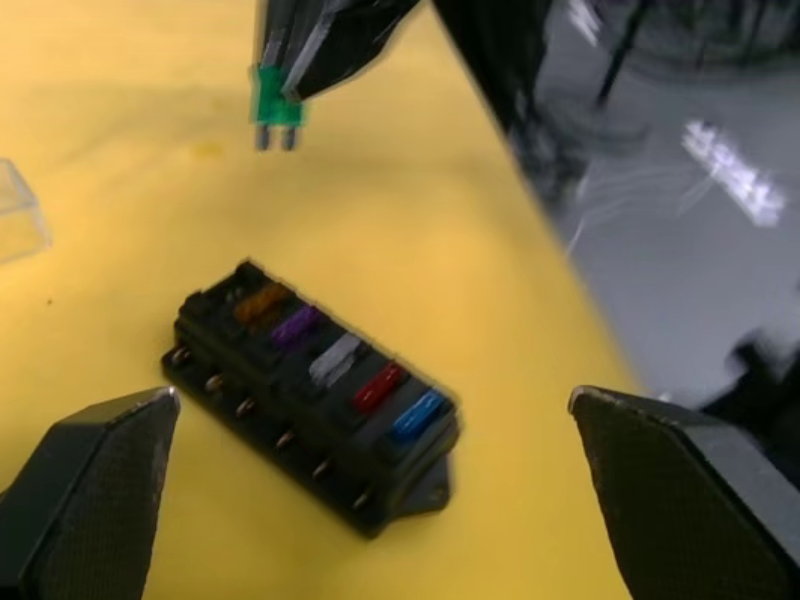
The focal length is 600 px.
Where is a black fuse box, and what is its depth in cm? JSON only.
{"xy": [354, 424], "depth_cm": 16.4}
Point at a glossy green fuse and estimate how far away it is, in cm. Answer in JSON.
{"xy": [280, 113], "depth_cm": 14.4}
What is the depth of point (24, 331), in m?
0.204
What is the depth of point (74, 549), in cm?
6.4
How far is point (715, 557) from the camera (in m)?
0.066
